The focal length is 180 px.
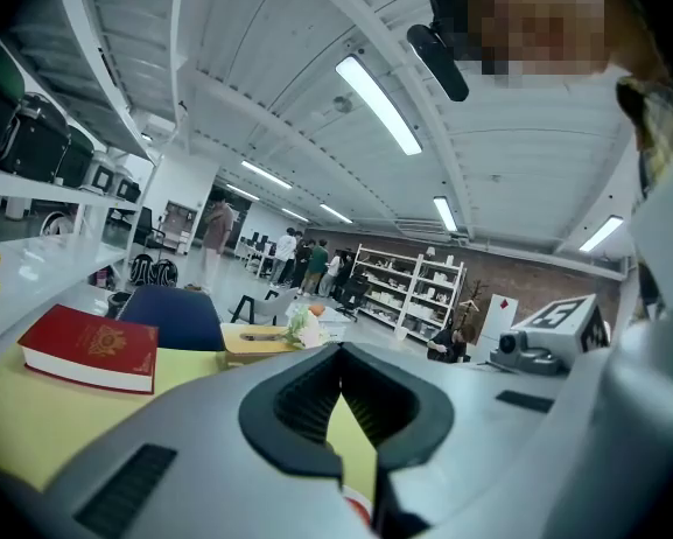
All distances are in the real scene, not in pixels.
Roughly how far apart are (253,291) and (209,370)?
349.7cm

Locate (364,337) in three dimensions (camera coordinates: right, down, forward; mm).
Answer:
(546, 1345, 3334)

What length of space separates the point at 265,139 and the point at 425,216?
12.862 ft

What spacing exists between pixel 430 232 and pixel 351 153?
281.3cm

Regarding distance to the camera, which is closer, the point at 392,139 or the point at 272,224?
the point at 392,139

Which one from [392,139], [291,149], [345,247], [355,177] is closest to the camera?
[392,139]

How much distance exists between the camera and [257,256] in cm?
495.5

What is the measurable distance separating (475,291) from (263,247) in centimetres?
544.4

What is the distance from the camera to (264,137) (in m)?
2.675

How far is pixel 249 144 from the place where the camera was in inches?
117.64

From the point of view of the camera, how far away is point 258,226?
15.846 feet

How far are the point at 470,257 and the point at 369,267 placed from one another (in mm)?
2767

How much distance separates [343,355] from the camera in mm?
101

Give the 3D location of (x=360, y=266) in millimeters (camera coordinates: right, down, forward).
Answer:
(749, -85, 5327)

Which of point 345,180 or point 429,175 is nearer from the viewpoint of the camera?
point 429,175

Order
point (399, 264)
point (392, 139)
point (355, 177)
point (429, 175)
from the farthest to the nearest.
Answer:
point (399, 264) → point (355, 177) → point (429, 175) → point (392, 139)

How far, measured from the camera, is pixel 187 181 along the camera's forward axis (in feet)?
12.220

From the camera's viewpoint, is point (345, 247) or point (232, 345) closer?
point (232, 345)

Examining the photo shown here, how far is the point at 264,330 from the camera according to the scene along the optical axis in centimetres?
45.4

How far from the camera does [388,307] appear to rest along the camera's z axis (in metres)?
4.636

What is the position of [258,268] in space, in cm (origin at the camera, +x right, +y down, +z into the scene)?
(-221.2, 0.0, 474.6)

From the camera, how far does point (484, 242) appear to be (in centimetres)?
347.6

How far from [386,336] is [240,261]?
4.536 m
